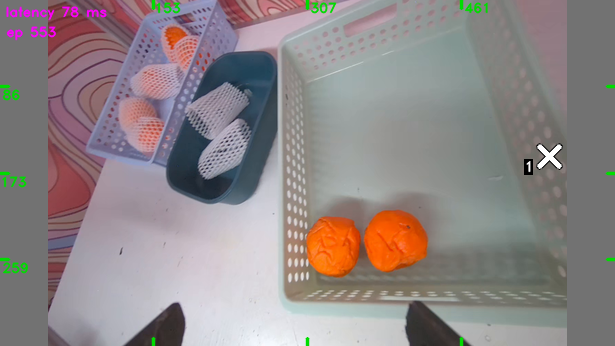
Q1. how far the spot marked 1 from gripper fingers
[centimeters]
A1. 24.7 centimetres

